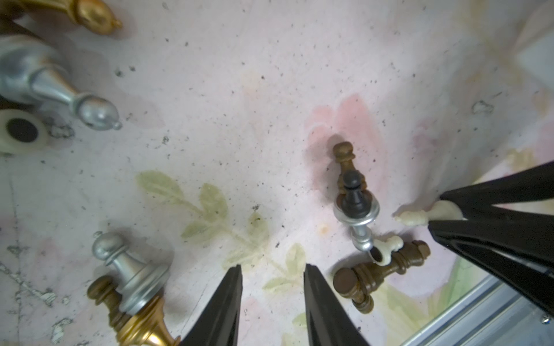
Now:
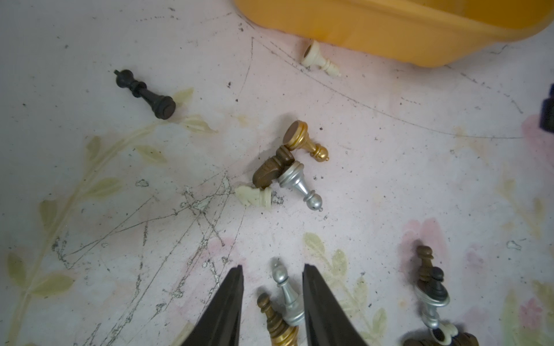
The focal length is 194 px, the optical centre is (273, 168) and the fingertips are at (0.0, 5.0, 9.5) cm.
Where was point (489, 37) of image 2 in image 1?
out of view
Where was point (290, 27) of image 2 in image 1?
out of view
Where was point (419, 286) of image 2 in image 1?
[337, 202]
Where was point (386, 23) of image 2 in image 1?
out of view
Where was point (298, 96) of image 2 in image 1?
out of view
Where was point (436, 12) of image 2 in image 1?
out of view
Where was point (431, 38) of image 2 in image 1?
out of view
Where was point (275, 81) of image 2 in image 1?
out of view
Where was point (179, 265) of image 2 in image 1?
out of view
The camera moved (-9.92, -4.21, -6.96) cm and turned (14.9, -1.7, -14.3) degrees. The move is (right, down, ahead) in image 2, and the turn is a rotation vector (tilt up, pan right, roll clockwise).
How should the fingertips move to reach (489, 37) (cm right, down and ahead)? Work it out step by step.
Same point in image 1: out of view, so can't triangulate
Depth by eye ≈ 12.6 cm
Right of the camera ≈ 14.1 cm
Down from the camera ≈ -8.0 cm
Offset = (right, down, depth) − fingertips = (14.1, -8.0, 12.6) − (0.0, 5.0, 9.5) = (14.1, -13.0, 3.1) cm
Would the fingertips close on that exact spot? no
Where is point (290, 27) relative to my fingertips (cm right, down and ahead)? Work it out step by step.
Same point in image 1: out of view, so can't triangulate
Depth by eye ≈ 15.6 cm
Right of the camera ≈ 1.4 cm
Down from the camera ≈ -10.7 cm
Offset = (right, down, depth) − fingertips = (1.4, -10.7, 15.6) − (0.0, 5.0, 9.5) = (1.4, -15.7, 6.1) cm
Would the fingertips close on that exact spot? no
